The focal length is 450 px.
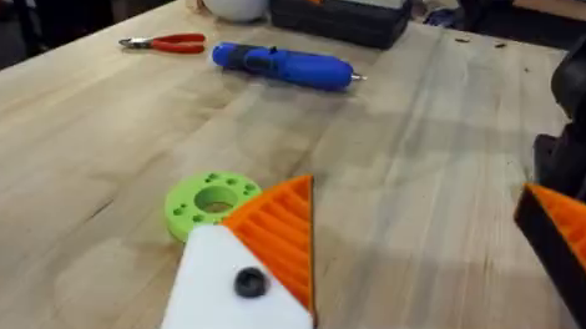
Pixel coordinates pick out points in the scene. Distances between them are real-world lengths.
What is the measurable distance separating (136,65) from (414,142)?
0.419 m

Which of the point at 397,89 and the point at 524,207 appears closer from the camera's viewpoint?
the point at 524,207

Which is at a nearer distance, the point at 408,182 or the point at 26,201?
the point at 26,201

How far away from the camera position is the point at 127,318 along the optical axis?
1.067 feet

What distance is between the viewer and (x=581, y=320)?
152 mm

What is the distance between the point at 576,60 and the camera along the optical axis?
40.8cm

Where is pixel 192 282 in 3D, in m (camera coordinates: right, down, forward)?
(-0.029, 0.034, 0.131)

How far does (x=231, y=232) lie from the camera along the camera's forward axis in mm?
154

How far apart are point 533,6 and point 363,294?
159.2 centimetres

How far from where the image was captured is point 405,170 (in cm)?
49.4

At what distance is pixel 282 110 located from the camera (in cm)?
59.2

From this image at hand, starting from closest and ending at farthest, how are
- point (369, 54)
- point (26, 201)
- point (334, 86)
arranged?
point (26, 201)
point (334, 86)
point (369, 54)

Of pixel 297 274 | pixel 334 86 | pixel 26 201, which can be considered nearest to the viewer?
pixel 297 274

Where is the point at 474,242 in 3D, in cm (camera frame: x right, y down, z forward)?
(16.5, 7.1, 40.7)

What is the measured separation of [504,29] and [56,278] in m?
1.617

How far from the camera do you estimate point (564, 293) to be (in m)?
0.161

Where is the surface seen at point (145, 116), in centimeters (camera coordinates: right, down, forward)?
(-17.8, -5.8, 55.9)

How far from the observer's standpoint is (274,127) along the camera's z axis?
55.4 cm

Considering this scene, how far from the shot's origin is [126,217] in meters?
0.411

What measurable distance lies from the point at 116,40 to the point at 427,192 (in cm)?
56.4

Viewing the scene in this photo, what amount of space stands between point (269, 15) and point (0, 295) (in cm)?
69.4

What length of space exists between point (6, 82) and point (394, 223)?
534 mm

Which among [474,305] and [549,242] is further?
[474,305]
